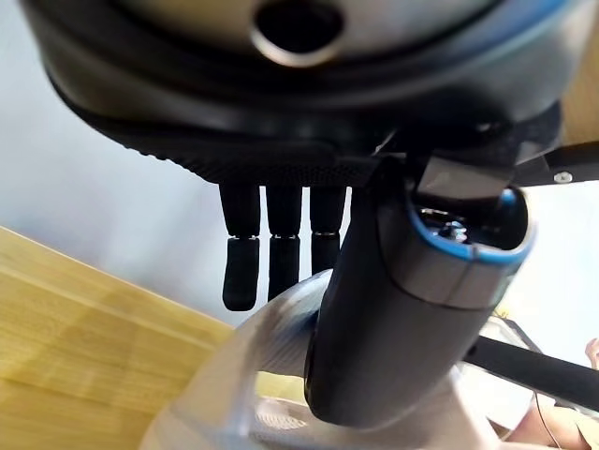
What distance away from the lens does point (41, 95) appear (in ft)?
0.52

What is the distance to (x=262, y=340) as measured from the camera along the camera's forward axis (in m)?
0.10

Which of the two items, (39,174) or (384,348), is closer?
(384,348)

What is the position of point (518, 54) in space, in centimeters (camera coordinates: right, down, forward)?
(2.9, -2.5, 4.0)

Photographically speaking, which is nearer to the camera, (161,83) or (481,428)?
(161,83)

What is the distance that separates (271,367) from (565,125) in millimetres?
320

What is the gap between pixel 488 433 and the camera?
95 mm

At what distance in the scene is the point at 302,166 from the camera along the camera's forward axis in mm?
71

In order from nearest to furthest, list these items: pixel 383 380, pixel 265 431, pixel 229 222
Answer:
pixel 383 380 → pixel 265 431 → pixel 229 222

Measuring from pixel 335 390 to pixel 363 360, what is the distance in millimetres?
17

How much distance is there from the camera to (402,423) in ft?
0.34

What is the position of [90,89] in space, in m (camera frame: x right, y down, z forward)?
(-0.038, -0.025, 0.049)

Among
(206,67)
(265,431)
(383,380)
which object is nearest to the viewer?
(206,67)

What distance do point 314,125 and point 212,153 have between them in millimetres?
23

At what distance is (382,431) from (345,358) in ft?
0.18

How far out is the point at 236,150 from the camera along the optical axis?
2.29 inches

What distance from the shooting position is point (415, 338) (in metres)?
0.06

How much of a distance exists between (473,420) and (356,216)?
0.09 m

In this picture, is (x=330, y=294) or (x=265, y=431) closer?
(x=330, y=294)

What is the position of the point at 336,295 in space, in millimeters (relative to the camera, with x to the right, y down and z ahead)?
(6, 14, 67)

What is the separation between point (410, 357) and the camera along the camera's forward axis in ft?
0.21

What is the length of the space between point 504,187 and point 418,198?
1.6 centimetres

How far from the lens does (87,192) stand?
0.578 feet
